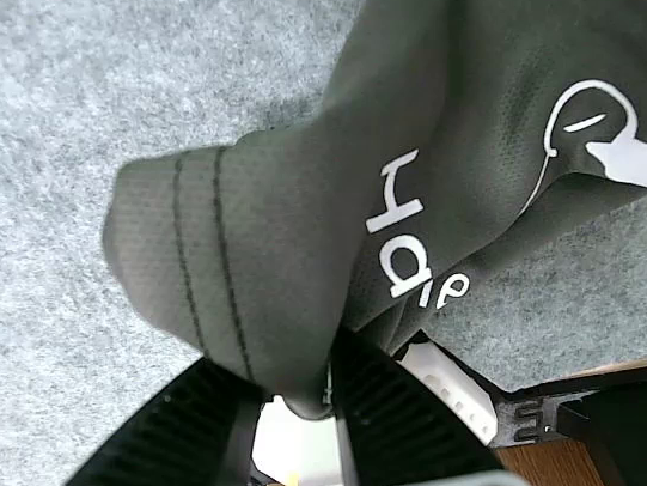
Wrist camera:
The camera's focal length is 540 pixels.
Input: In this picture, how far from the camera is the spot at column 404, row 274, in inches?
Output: The spot at column 404, row 274 sits about 5.7 inches away.
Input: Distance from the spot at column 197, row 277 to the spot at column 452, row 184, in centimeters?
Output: It's about 8.3 centimeters.
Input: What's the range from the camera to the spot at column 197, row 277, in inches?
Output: Estimated at 3.8 inches.
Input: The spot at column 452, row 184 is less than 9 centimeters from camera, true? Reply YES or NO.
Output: NO
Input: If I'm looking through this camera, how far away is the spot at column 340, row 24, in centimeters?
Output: Roughly 16.1 centimeters.
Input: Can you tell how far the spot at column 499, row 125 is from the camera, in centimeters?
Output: I'd say 14.9 centimeters.
